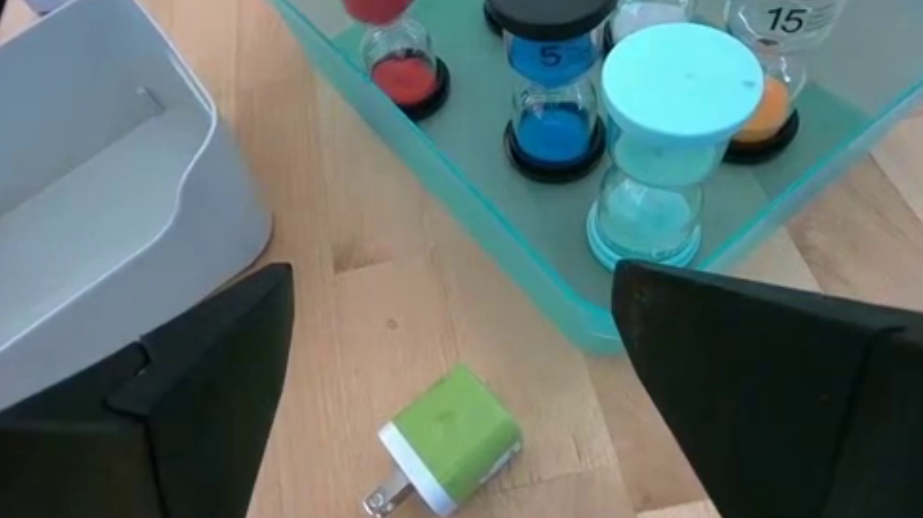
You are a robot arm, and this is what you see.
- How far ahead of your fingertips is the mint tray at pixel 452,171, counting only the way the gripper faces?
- 11.3 cm
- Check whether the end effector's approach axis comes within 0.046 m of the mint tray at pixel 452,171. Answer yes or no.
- yes
